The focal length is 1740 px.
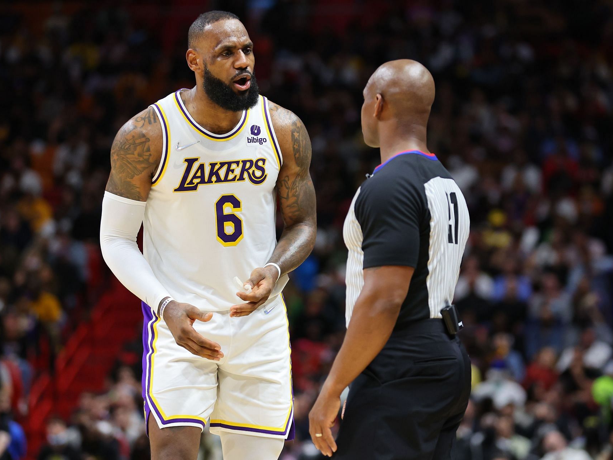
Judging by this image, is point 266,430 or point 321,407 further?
point 266,430

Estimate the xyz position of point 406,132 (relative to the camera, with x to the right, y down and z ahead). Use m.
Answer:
(0.45, -0.43, 7.73)

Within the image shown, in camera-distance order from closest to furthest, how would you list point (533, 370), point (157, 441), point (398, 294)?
point (398, 294) < point (157, 441) < point (533, 370)

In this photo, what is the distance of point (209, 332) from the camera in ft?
28.7

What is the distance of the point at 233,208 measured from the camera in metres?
8.95

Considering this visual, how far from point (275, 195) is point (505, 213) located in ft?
66.8

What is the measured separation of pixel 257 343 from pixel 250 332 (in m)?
0.11

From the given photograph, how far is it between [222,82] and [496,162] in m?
23.6

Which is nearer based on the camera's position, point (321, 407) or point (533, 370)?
point (321, 407)

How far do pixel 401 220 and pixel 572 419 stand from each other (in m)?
16.1

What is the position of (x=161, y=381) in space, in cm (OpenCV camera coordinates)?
(-72, 75, 862)

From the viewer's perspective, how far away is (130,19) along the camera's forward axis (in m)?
41.3

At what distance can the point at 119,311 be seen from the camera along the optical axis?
30932 millimetres

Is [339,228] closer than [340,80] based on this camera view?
Yes

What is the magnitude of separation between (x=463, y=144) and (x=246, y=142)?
78.4ft

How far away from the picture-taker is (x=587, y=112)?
113 ft

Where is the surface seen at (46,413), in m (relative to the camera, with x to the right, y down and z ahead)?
(-3.91, 2.75, 26.12)

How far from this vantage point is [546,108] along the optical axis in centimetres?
3435

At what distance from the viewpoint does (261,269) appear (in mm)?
8570

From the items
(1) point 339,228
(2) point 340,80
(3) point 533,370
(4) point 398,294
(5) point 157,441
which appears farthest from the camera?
(2) point 340,80

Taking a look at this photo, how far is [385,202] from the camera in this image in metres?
7.15

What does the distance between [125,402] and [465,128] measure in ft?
40.8

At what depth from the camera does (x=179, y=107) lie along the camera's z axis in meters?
9.05
